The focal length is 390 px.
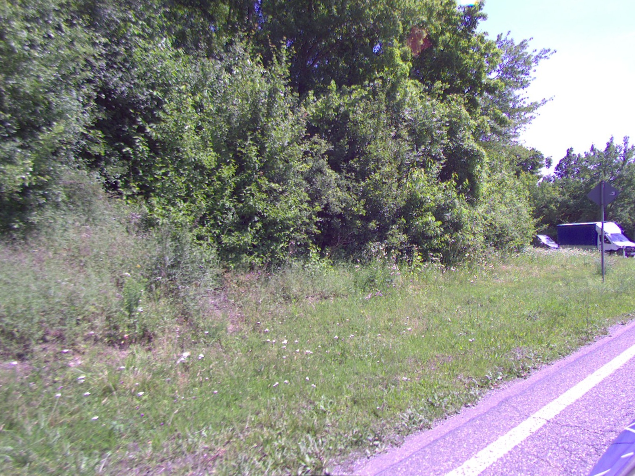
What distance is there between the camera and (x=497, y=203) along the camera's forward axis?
14780mm

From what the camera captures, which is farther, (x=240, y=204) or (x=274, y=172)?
(x=274, y=172)

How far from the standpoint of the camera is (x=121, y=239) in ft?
18.6

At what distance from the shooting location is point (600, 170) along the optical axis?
56288 mm

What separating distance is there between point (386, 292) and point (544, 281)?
5.53 meters

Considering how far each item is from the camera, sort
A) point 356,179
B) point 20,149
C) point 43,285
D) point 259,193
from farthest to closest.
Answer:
point 356,179 → point 259,193 → point 20,149 → point 43,285

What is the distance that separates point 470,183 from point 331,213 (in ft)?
20.3

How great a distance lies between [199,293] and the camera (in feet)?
18.5

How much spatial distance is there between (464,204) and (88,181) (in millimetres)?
10169

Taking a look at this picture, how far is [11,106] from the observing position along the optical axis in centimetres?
521

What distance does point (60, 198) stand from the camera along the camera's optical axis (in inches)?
209

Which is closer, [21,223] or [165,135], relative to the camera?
[21,223]

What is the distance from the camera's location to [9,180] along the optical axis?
4605 mm

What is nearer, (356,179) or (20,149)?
(20,149)

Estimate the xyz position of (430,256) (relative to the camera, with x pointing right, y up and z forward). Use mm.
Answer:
(3089, -471, 10785)

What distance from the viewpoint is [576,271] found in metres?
13.7

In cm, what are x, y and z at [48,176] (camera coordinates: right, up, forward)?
(-318, 70, 468)

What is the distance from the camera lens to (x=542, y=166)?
78592mm

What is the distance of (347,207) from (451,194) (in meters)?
4.05

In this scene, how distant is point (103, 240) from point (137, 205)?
1377 mm

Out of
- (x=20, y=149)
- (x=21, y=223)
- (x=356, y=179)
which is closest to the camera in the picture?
(x=21, y=223)

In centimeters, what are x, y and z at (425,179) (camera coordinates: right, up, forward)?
(282, 148, 1026)

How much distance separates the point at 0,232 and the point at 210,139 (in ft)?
11.5
